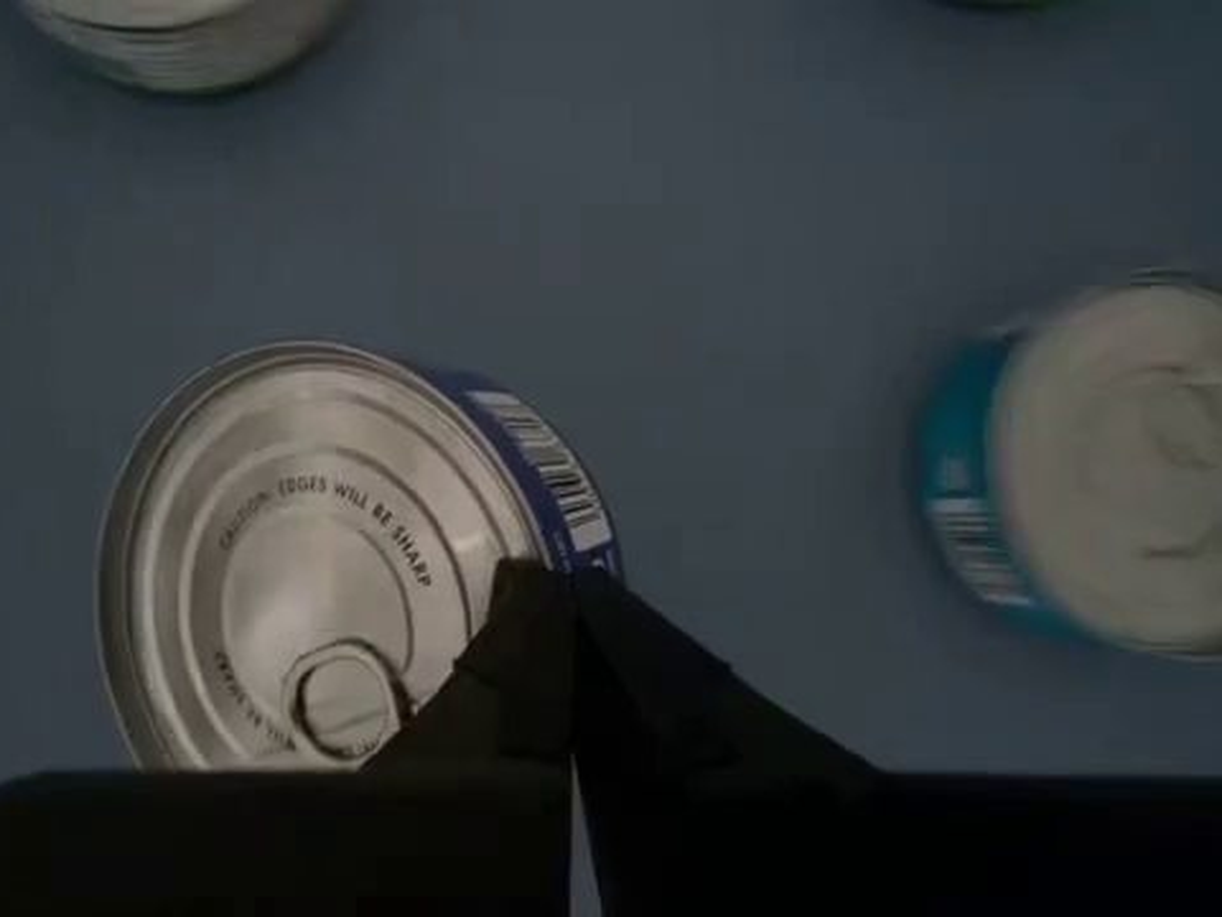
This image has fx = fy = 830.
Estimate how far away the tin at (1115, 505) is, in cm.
18.6
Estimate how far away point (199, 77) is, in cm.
18.7
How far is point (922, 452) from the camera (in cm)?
20.3
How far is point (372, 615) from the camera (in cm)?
12.1
